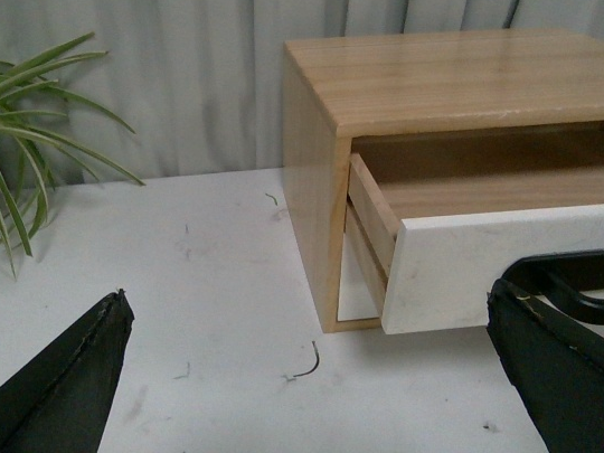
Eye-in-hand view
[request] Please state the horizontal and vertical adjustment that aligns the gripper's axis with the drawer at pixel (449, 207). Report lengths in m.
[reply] Right 0.136 m; down 0.108 m
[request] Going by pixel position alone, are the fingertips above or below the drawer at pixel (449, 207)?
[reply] Below
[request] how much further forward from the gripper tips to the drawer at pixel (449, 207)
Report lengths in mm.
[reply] About 204 mm
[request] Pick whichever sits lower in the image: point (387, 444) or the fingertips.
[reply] Point (387, 444)
